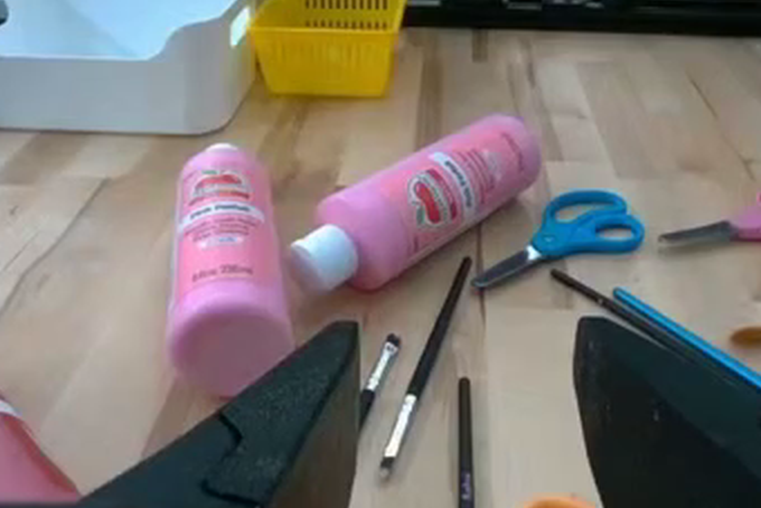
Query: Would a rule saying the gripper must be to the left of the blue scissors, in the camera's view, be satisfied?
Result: yes
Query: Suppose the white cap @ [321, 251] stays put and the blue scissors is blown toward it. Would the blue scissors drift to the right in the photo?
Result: no
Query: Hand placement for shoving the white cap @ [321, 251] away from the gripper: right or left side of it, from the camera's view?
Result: right
